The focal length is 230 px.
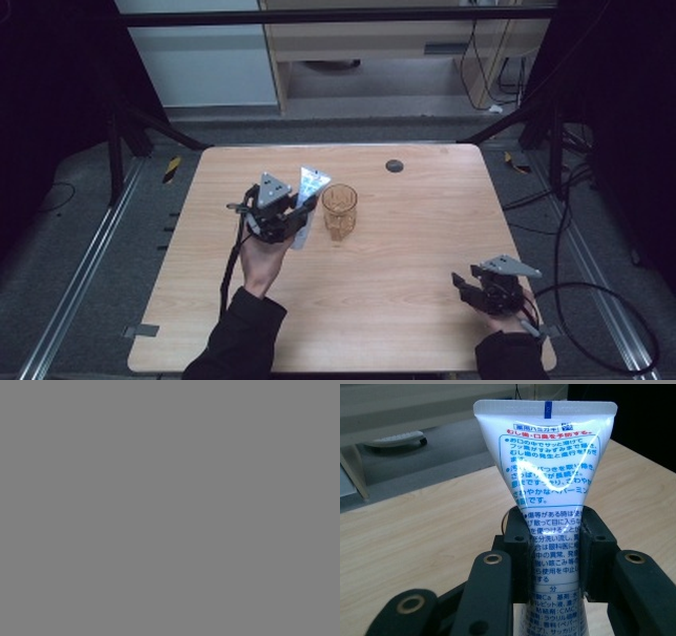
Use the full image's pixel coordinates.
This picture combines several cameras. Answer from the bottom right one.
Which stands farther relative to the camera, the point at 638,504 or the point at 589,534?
the point at 638,504

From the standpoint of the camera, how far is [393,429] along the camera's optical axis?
1.312 meters

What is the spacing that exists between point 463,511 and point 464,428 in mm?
1970

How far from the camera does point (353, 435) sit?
1.249 meters

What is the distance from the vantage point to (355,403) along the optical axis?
1167 mm

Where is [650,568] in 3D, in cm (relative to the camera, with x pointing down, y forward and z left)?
(1.7, 6.3, -4.1)

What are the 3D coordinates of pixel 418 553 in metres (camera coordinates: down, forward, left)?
(0.064, 0.347, 0.132)

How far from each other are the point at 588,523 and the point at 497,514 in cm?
31.9

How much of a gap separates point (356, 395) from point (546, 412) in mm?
1391

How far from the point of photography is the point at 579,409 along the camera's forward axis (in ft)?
0.287

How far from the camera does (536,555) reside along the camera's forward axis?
8.6 cm

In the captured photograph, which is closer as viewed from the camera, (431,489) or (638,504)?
(638,504)

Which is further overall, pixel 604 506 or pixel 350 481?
pixel 350 481

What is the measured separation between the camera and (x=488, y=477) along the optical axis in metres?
0.486

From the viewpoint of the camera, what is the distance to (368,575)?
0.325 m

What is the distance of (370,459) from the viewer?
182.5cm

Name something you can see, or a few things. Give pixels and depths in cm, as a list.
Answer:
- toothpaste tube [547, 484]: 8.6 cm
